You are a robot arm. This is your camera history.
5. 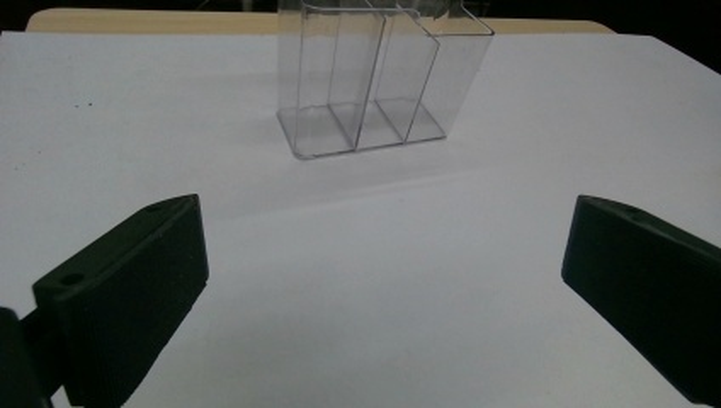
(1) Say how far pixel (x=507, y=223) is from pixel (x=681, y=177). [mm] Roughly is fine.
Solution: roughly 198 millimetres
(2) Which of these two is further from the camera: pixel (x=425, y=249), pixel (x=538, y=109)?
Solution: pixel (x=538, y=109)
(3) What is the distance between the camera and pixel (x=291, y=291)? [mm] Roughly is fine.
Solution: roughly 188 millimetres
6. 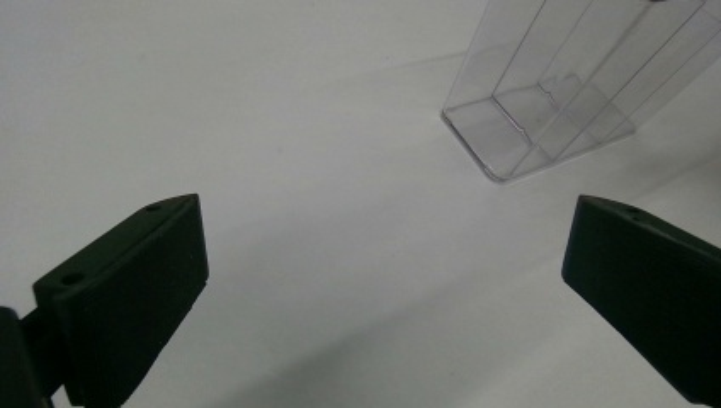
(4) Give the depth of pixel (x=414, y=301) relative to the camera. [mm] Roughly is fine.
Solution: roughly 158 millimetres
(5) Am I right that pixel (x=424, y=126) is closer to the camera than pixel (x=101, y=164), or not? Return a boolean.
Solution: false
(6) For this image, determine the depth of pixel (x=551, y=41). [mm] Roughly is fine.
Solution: roughly 149 millimetres
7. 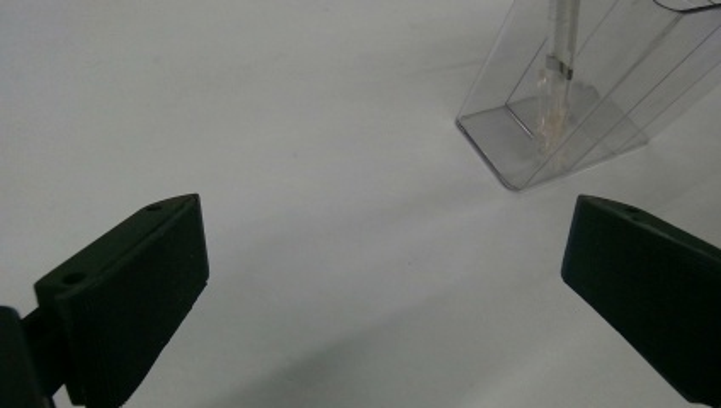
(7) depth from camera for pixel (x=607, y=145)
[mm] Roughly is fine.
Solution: roughly 199 millimetres
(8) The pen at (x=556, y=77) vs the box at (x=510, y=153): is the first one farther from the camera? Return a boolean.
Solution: false
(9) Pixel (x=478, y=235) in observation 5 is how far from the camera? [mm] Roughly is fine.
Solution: roughly 234 millimetres
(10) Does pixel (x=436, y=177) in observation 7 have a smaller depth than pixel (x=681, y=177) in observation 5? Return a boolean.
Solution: true
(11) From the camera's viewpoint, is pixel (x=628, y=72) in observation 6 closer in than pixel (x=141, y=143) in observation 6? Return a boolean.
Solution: true
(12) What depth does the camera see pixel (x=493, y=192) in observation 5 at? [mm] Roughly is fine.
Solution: roughly 263 millimetres
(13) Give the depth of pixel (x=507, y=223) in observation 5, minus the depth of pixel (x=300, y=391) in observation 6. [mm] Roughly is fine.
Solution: 113 millimetres
